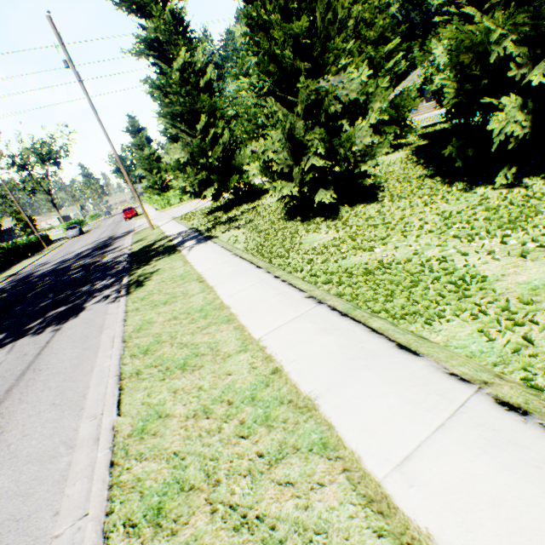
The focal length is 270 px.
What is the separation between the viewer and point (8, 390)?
16.1ft

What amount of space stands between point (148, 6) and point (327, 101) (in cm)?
1242

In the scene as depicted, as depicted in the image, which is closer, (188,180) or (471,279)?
(471,279)

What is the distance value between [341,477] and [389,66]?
1966 centimetres

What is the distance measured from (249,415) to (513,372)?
2.47m

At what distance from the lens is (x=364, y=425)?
7.57ft

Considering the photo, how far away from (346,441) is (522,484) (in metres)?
1.09

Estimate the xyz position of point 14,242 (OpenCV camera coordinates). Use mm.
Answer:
(-29187, -3425, 30875)

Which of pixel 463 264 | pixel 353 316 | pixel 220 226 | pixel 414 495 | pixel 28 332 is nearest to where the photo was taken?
pixel 414 495

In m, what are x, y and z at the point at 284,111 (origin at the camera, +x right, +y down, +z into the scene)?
(0.33, -4.29, 7.24)

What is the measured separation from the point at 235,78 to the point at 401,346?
8360 cm

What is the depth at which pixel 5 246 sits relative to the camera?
95.9 ft

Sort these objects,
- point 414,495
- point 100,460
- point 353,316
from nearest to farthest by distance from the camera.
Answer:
point 414,495
point 100,460
point 353,316

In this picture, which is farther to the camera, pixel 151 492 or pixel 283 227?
pixel 283 227

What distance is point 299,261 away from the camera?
6.24 m

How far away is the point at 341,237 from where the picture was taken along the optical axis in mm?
6734

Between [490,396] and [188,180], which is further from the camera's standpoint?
[188,180]

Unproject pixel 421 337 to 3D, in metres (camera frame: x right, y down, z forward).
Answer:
(1.68, 0.73, 3.06)

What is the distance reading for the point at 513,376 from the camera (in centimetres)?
240

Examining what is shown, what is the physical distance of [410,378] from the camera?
258 cm

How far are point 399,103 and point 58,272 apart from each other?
71.7ft

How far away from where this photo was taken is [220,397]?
307 cm

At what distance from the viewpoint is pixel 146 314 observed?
584cm
